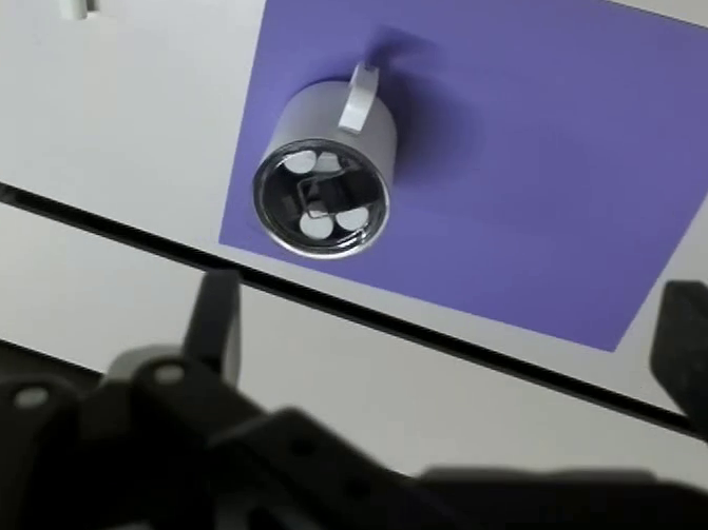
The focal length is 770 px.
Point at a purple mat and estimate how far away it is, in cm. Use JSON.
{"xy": [555, 148], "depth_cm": 53.5}
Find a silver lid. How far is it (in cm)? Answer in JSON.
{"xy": [320, 199], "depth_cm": 48.2}
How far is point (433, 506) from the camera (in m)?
0.079
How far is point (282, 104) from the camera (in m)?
0.549
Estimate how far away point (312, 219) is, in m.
0.489
